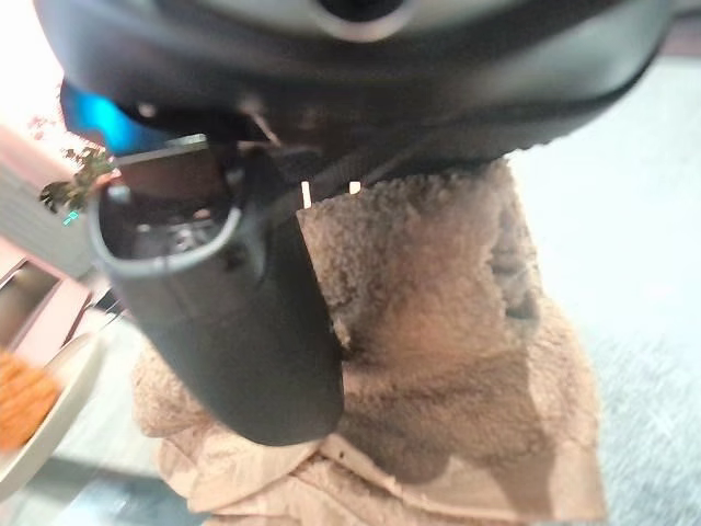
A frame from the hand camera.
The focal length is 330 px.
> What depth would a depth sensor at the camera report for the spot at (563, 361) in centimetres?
8.9 centimeters.
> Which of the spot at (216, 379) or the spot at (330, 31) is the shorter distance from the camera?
The spot at (330, 31).
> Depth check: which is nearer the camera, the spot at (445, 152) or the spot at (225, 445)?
The spot at (445, 152).
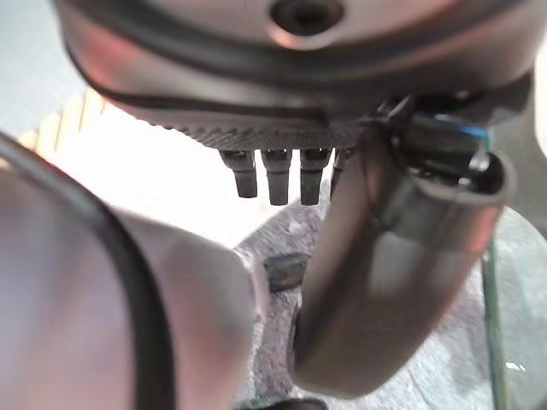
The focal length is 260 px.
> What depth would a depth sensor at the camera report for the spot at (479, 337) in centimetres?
50.0 centimeters.
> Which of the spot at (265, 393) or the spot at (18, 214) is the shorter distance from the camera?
The spot at (18, 214).
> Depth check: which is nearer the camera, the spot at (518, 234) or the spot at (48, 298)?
The spot at (48, 298).
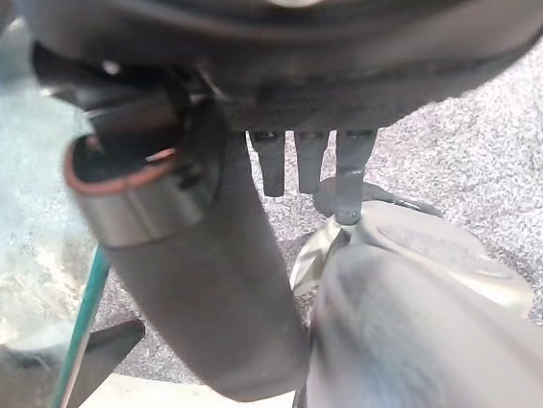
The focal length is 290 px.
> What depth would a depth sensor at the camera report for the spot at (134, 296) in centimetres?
7.1 centimeters.
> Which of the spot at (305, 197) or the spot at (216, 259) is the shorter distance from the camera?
The spot at (216, 259).
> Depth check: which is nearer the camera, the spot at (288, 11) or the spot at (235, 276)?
The spot at (288, 11).
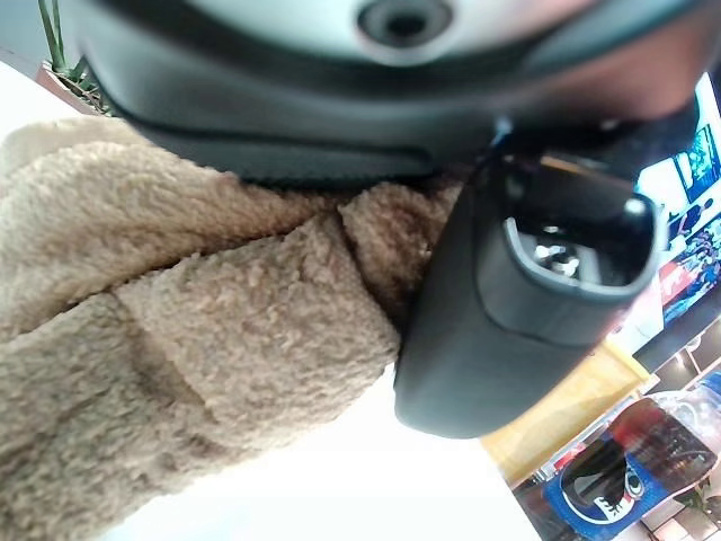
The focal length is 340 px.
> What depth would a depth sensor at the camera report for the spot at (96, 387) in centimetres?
7.5 centimeters.
